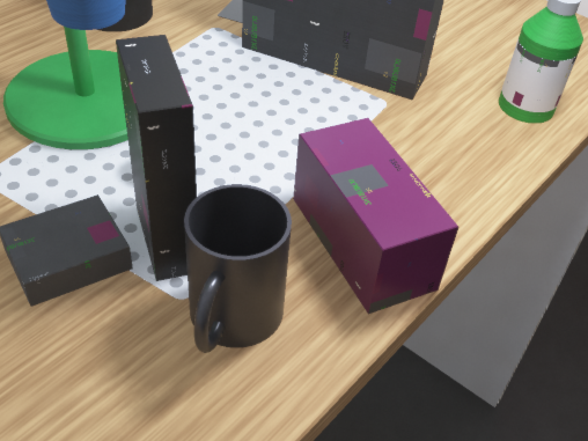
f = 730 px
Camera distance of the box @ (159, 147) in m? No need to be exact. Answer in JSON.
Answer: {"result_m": 0.51}
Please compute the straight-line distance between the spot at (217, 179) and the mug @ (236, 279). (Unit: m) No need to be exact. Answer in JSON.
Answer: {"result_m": 0.21}
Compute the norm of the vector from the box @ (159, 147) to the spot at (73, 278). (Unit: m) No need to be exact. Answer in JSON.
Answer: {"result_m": 0.15}
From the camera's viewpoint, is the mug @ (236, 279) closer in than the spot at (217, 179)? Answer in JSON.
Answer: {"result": true}
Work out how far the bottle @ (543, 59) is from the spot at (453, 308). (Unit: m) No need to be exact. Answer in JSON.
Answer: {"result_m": 0.79}
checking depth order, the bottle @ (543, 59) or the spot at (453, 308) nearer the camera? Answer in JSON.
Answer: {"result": "bottle @ (543, 59)"}
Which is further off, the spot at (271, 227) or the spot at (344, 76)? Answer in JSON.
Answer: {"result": "spot at (344, 76)"}
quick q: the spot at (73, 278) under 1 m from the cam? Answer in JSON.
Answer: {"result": true}
